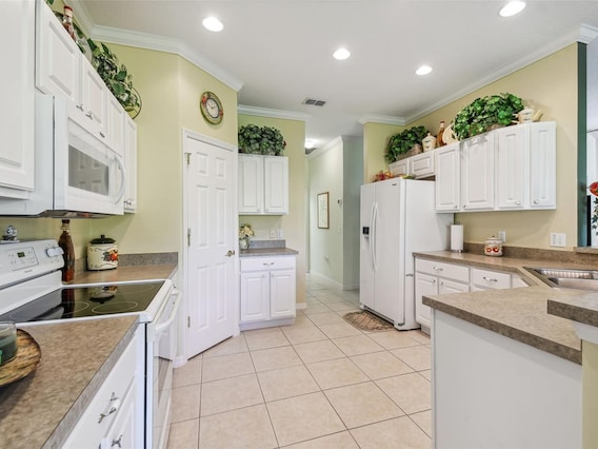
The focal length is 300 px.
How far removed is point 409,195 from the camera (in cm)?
339

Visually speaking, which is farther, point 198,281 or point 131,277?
point 198,281

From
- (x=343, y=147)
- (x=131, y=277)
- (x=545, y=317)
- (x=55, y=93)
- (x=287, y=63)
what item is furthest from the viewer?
(x=343, y=147)

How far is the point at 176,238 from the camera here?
265 cm

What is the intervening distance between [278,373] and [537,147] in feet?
9.76

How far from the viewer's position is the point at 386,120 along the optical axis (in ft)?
14.5

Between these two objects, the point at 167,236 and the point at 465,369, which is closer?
the point at 465,369

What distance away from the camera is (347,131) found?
5146 mm

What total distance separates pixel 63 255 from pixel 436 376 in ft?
6.99

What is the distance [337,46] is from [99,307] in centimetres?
266

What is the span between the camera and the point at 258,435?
1.79 meters

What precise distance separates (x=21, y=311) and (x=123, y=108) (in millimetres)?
1672

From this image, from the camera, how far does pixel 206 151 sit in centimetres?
291

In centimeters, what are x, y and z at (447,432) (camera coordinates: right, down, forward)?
(60, 84, 117)

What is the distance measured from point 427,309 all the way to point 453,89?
8.46 feet

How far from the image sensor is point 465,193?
305cm

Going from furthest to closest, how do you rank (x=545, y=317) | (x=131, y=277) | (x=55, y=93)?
(x=131, y=277) → (x=55, y=93) → (x=545, y=317)

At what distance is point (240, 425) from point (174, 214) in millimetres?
1705

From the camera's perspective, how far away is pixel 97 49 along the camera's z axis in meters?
2.00

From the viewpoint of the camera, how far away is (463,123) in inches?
117

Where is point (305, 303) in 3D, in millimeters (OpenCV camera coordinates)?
(111, 1175, 4445)

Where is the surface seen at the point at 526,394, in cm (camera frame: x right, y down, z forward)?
(70, 52, 88)

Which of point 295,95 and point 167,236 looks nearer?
point 167,236
